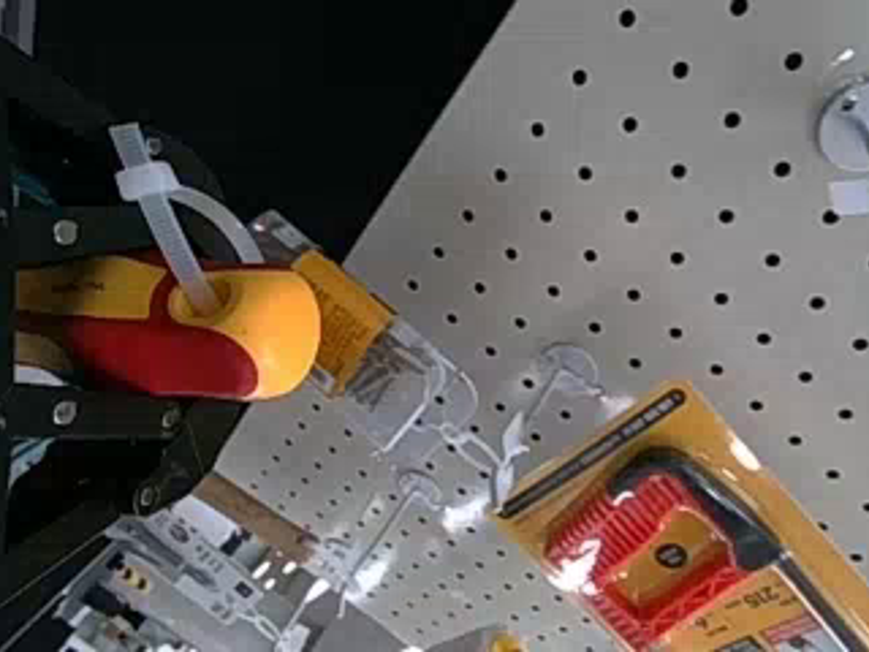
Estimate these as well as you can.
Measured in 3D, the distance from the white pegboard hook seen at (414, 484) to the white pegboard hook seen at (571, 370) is 6.5 inches.
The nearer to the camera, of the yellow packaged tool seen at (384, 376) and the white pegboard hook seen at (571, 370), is the yellow packaged tool.
